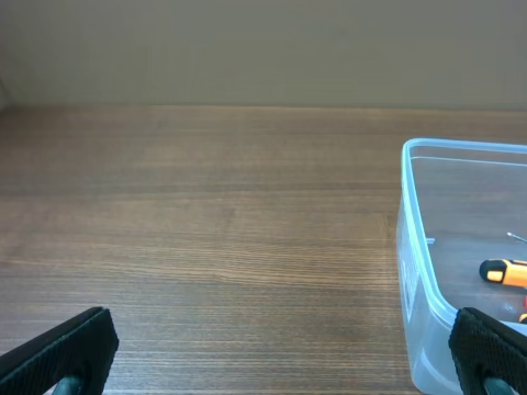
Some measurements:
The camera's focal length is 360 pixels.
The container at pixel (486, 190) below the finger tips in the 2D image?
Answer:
No
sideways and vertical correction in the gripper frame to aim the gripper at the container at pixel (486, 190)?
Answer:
Right 0.188m, down 0.067m
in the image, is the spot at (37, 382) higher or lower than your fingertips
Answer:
Lower
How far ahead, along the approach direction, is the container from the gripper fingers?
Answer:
Roughly 0.232m
